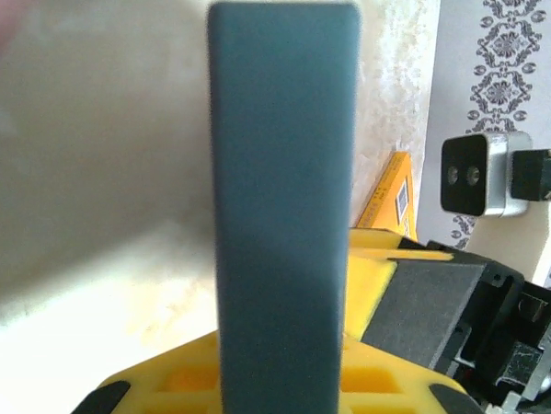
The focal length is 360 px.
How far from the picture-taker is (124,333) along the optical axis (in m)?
0.12

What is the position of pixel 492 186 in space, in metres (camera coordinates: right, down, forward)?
(0.101, -0.010, 0.167)

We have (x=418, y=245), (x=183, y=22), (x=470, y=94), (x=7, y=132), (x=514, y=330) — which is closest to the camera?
(x=7, y=132)

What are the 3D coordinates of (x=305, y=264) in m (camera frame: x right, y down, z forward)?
(0.003, 0.006, 0.039)

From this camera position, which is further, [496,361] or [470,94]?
[470,94]

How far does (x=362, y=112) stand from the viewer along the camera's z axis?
0.882 ft

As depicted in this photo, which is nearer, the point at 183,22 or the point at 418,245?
the point at 183,22

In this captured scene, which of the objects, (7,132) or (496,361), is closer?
(7,132)

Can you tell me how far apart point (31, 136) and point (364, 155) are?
0.24 m

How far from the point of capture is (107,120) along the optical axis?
0.343 feet

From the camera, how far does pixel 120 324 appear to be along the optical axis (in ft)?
0.38

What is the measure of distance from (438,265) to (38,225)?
0.13m

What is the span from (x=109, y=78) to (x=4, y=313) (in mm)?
68

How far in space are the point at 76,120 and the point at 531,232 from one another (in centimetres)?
18.8

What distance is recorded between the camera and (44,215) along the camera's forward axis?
9.4 centimetres

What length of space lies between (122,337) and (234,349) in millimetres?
94

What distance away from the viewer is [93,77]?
100mm

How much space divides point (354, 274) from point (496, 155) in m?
0.09

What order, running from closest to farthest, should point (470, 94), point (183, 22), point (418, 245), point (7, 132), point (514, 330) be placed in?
point (7, 132) < point (183, 22) < point (514, 330) < point (418, 245) < point (470, 94)

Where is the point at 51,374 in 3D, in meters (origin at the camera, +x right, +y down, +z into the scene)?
(-0.063, 0.047, 0.100)

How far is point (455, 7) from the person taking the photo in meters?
0.49

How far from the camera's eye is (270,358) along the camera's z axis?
0.136 feet

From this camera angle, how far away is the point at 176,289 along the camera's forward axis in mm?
136
